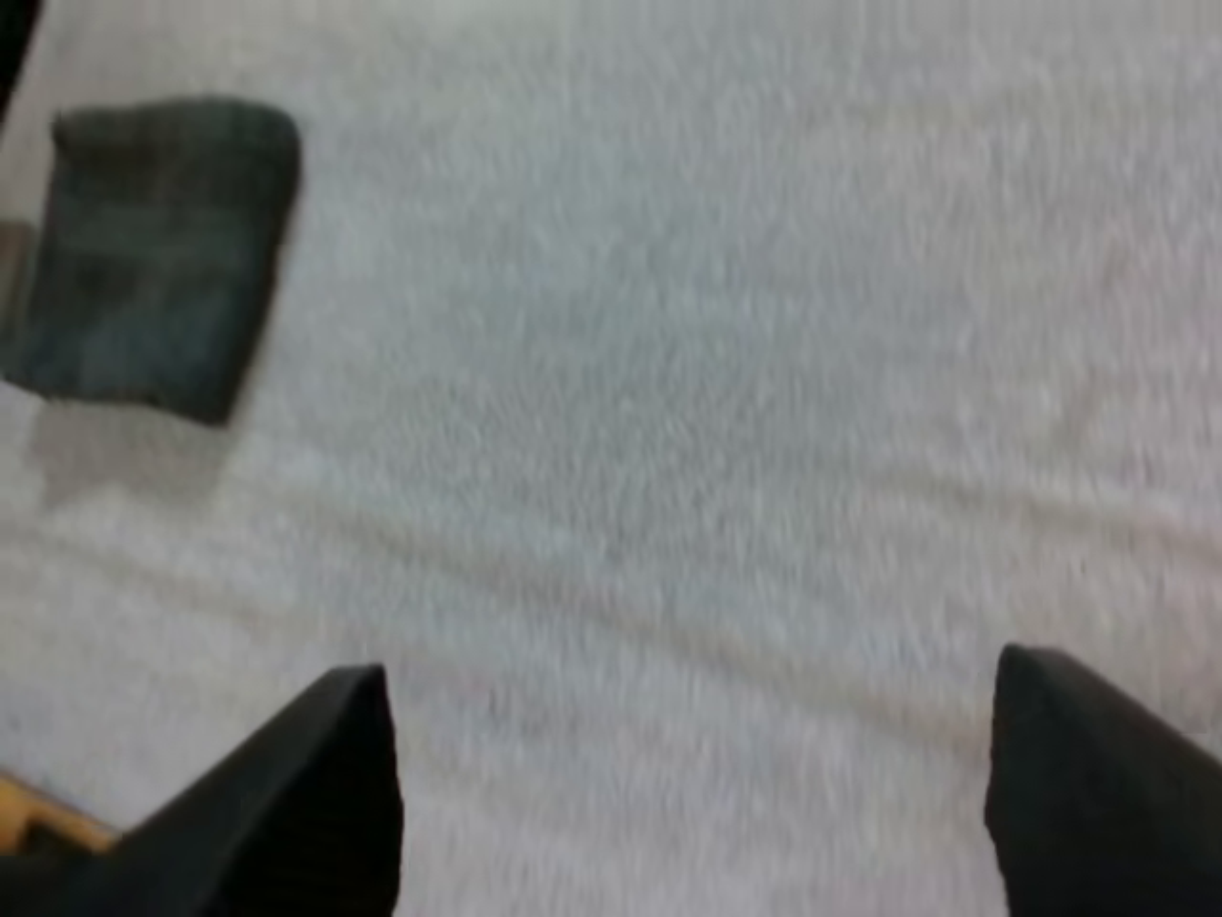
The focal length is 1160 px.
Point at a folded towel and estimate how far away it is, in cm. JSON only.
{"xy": [163, 247], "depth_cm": 55.0}
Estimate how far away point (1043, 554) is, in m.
0.360
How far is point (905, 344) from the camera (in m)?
0.400
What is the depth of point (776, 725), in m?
0.388
